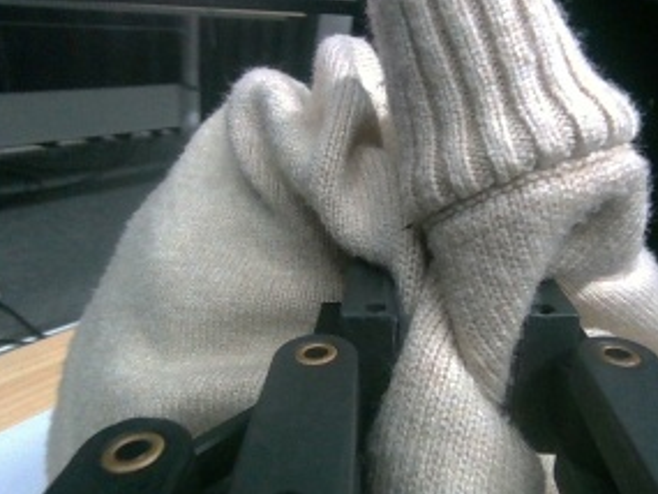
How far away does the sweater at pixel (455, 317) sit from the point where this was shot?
~7.9 cm
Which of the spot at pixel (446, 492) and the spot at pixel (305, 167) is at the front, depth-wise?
the spot at pixel (446, 492)
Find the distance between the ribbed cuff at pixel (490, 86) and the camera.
~7.4 cm
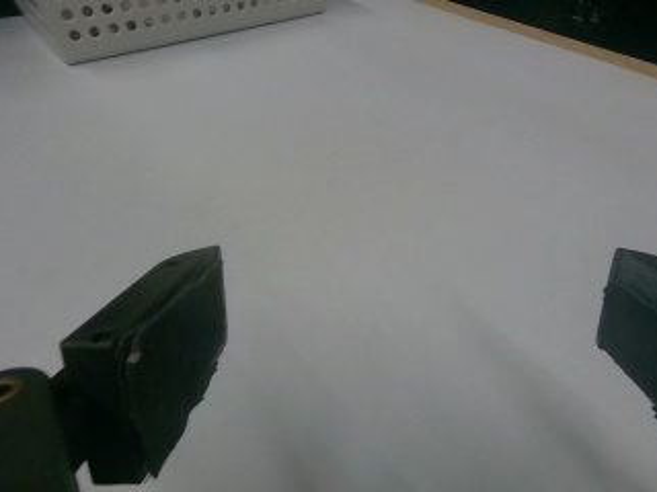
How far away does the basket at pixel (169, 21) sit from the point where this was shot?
~41.3 cm
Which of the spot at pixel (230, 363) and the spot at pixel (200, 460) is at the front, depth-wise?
the spot at pixel (200, 460)
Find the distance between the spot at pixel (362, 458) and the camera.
~14.7 cm
